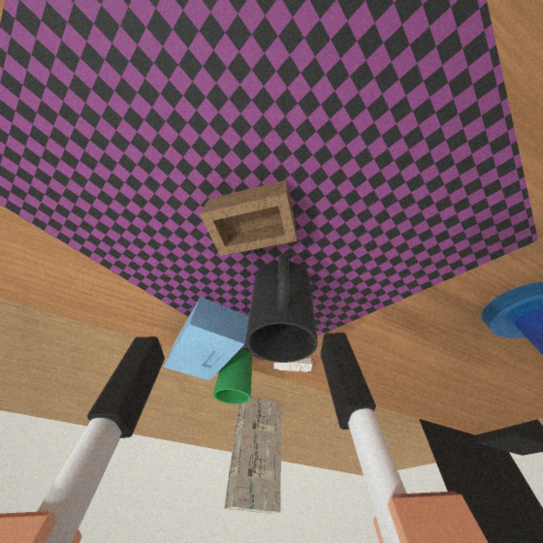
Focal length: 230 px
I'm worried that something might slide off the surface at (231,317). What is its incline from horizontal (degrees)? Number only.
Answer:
90
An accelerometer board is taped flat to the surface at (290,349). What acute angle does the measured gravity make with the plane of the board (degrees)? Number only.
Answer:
0
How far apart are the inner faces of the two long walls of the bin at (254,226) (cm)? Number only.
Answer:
2.9
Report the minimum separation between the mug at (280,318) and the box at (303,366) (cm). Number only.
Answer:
14.5
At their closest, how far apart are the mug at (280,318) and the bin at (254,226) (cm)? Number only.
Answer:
1.1
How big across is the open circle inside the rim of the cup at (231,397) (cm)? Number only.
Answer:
5.2
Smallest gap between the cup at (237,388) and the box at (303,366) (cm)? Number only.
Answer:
3.9
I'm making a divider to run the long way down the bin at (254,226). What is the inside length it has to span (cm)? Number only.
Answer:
6.0
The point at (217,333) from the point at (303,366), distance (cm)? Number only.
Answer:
18.9
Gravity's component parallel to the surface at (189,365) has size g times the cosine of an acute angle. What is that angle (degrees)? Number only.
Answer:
90
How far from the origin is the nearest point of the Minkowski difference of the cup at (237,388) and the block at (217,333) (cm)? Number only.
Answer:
0.7
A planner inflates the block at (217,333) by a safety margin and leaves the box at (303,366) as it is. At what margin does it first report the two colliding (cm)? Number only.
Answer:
8.9
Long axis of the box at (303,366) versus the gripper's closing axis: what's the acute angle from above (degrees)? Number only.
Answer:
0
